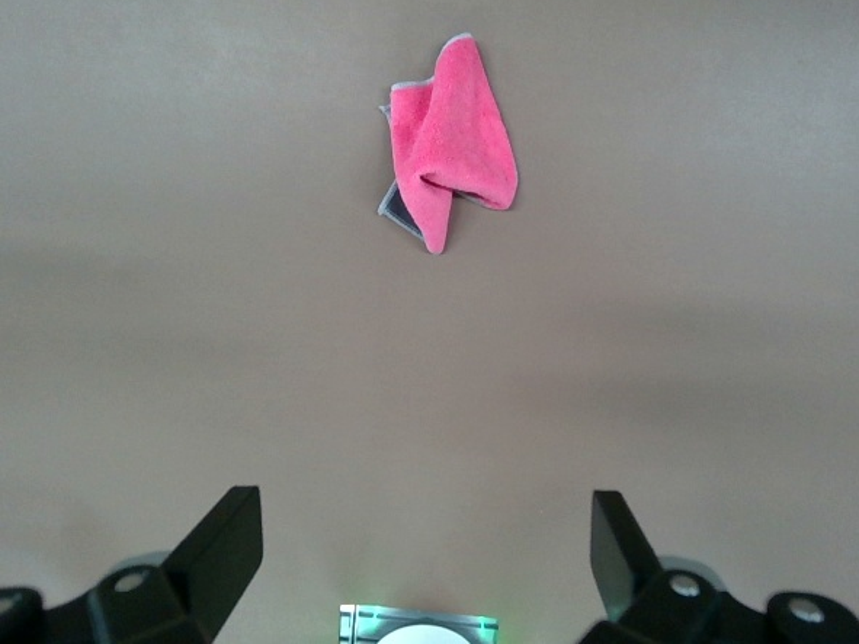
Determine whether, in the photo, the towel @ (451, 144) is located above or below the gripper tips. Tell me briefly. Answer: In the photo, the towel @ (451, 144) is above the gripper tips.
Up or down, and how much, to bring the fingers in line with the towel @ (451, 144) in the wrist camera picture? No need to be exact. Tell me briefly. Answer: It's 16 centimeters up.
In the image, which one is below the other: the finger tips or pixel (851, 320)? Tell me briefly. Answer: The finger tips appear below pixel (851, 320) in the image.
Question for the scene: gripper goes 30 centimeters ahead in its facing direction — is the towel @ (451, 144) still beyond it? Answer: yes
